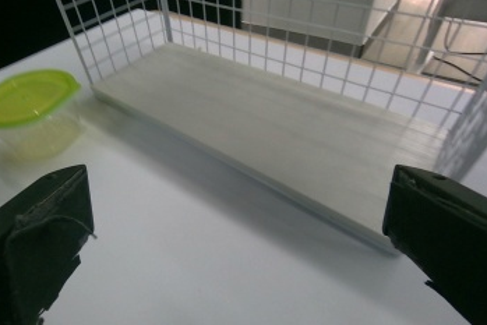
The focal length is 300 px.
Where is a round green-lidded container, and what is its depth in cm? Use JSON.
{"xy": [31, 99], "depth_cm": 31.5}
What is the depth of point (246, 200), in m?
0.273
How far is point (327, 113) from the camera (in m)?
0.324
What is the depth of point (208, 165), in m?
0.306
